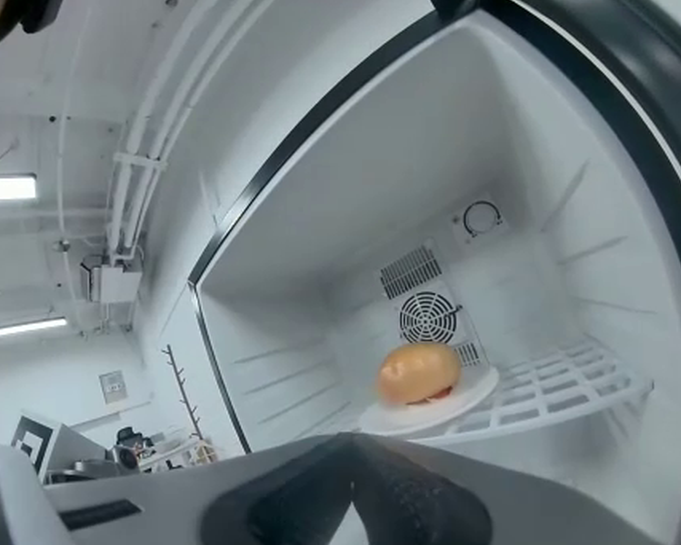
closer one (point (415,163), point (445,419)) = point (445,419)
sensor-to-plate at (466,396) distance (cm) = 18.4
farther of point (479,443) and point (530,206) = point (479,443)
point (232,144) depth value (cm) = 154.1
